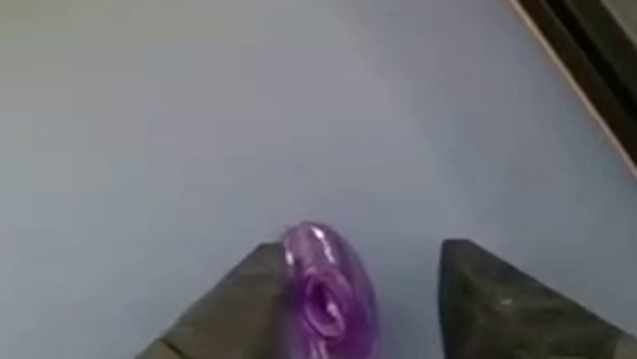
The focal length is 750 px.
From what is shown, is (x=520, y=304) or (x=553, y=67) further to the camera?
(x=553, y=67)

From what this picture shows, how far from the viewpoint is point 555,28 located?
0.412 ft

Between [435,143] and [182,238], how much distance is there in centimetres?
4.3

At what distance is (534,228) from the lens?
0.121 metres

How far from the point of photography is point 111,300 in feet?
0.380

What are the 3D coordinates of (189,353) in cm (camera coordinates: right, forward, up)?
(-1.2, 7.2, -1.7)

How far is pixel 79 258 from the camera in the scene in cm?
11.7

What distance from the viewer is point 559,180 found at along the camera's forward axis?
4.84 inches

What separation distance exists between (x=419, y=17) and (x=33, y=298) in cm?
7.7

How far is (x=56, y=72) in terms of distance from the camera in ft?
0.399

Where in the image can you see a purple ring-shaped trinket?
(332, 309)

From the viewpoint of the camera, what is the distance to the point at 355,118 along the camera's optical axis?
0.123 m

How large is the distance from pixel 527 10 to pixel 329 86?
3.6 cm

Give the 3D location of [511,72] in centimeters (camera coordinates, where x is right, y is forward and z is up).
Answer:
(3.2, 12.6, 1.8)

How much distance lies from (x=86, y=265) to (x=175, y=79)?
0.033 m

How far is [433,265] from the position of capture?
120 mm
